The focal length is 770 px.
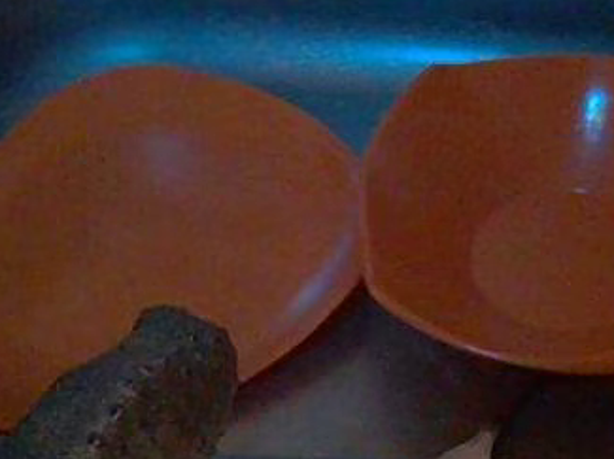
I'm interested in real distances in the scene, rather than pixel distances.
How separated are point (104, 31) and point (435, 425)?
30.8cm

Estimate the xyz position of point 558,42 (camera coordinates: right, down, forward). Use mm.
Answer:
(136, -101, 401)

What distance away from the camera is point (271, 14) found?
0.455 metres

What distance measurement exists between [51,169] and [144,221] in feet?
0.227

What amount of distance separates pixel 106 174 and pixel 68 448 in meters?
0.358

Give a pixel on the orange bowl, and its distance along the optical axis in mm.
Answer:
[582,221], 344 mm

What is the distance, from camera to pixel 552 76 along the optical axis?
1.194 feet

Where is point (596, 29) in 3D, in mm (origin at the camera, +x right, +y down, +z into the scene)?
(152, -106, 388)

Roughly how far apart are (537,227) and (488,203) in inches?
1.07

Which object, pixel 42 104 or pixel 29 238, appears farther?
pixel 42 104

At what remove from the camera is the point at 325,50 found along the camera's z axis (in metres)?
0.450

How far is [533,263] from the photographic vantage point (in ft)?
1.118

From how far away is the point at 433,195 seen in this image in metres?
0.355

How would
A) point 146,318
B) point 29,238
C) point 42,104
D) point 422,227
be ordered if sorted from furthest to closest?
point 42,104 > point 29,238 > point 422,227 > point 146,318

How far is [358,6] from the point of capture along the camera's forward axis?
435mm

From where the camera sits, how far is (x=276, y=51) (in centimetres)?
45.8

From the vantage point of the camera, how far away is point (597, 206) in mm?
345

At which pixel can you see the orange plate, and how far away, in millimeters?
[118,257], 379 millimeters
